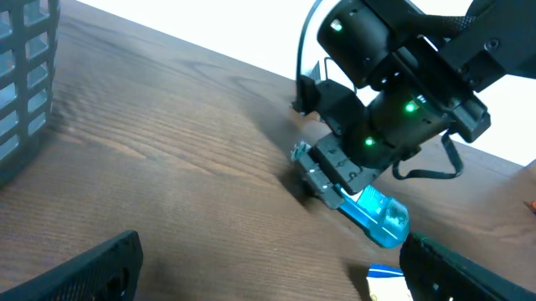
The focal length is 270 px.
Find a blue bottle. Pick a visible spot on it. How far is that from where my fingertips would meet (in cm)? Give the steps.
Where the fingertips would meet: pixel (266, 247), depth ≈ 9.5 cm
Blue bottle: pixel (374, 210), depth ≈ 31.2 cm
Forward = object depth - fingertip depth = 31.2 - 9.5 = 21.7 cm
Right of the fingertips ≈ 12.2 cm
Down from the fingertips ≈ 3.4 cm
Straight-line distance = √(forward² + right² + down²) = √(21.7² + 12.2² + 3.4²) = 25.1 cm
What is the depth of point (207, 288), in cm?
22.4
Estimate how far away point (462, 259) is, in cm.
7.2
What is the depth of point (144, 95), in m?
0.37
